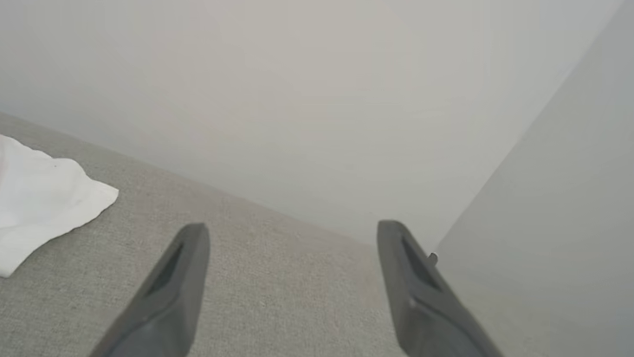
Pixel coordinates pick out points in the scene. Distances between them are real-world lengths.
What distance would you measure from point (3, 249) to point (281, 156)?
0.46 m

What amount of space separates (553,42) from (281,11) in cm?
40.1

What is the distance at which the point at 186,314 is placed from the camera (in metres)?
0.08

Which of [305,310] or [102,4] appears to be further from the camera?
[102,4]

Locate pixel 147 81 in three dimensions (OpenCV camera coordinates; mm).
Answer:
(-235, -135, 578)

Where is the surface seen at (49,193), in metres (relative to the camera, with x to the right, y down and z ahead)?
(-0.184, 0.010, 0.285)

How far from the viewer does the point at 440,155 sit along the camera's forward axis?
2.327 feet

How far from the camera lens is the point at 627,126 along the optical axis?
794 mm

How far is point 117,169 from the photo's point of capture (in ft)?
1.21

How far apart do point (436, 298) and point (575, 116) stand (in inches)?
32.97

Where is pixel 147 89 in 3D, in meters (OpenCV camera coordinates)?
(-0.237, -0.126, 0.585)

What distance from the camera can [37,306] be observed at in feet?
0.74

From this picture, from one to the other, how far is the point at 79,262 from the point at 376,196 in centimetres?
53.8

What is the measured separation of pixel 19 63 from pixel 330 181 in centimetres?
47.8

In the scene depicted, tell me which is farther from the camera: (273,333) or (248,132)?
(248,132)

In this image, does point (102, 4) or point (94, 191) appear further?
point (102, 4)

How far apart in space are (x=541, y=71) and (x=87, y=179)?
0.63 meters

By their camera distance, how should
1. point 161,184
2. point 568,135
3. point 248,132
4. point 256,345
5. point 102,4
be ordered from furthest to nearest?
1. point 568,135
2. point 248,132
3. point 102,4
4. point 161,184
5. point 256,345

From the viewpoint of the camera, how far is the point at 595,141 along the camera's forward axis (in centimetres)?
80.3

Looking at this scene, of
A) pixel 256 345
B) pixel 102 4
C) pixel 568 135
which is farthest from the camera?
pixel 568 135

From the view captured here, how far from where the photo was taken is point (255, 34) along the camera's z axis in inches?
22.18

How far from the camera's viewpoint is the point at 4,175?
0.27 m

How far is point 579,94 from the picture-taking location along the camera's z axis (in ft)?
2.46
